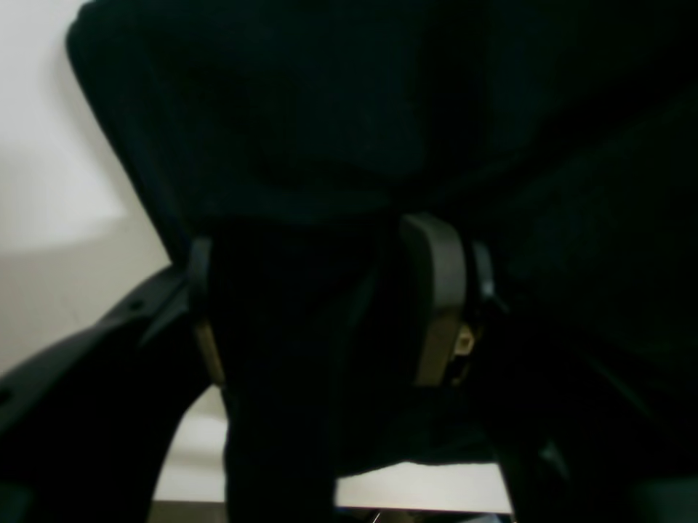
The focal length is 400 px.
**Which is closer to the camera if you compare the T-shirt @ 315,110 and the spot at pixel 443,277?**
the spot at pixel 443,277

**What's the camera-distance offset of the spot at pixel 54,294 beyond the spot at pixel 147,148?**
56 millimeters

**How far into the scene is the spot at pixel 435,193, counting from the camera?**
115 millimeters

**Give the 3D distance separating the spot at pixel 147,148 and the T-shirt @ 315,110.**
49 millimeters

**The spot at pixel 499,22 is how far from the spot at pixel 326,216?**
72 millimeters

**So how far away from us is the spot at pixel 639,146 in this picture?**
122 millimeters

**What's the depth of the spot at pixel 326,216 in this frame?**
116 millimeters

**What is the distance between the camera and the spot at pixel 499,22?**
111 millimeters

